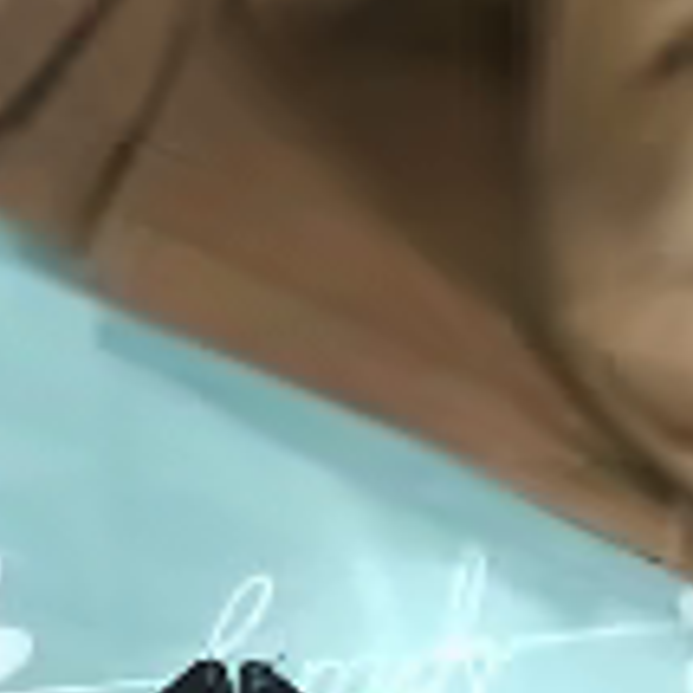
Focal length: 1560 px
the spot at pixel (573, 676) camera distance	421 mm
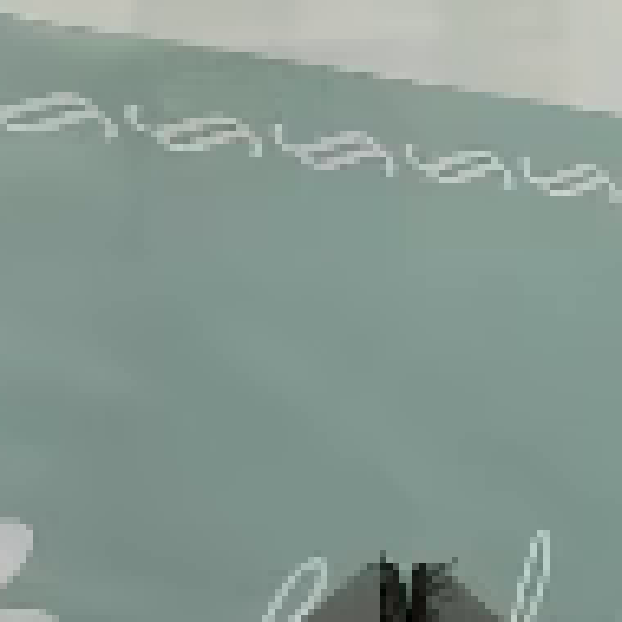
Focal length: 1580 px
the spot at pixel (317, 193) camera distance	356 mm
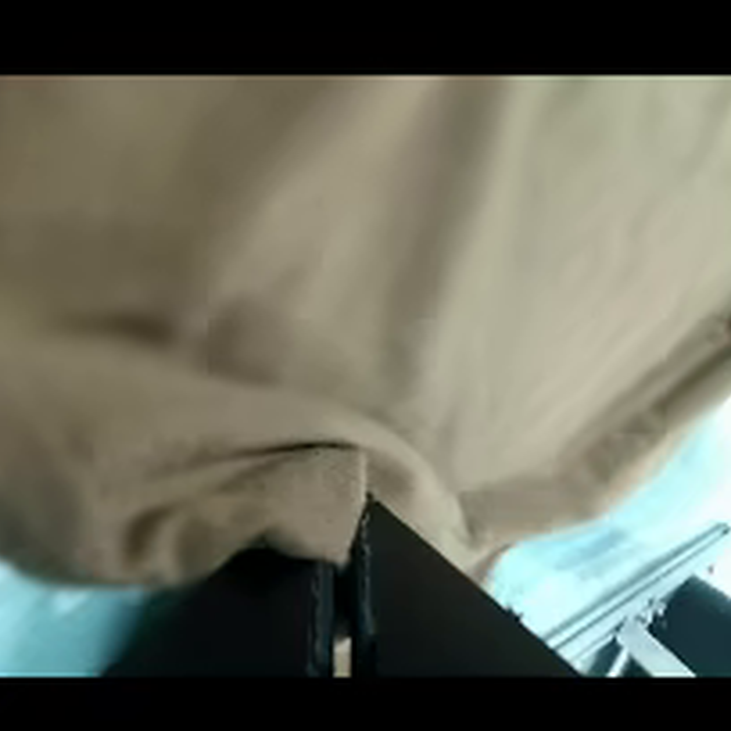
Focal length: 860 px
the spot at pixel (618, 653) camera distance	595 mm
